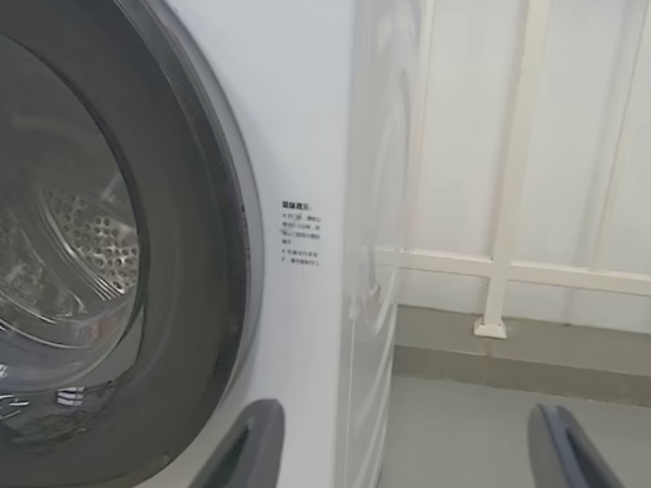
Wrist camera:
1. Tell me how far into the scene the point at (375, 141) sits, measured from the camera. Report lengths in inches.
20.6 inches
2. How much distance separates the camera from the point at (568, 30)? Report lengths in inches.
44.0 inches
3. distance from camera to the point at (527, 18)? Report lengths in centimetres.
101.4 centimetres
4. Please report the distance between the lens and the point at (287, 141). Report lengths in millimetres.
438 millimetres
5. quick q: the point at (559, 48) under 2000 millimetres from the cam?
yep
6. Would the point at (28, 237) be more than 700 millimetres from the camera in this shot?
nope
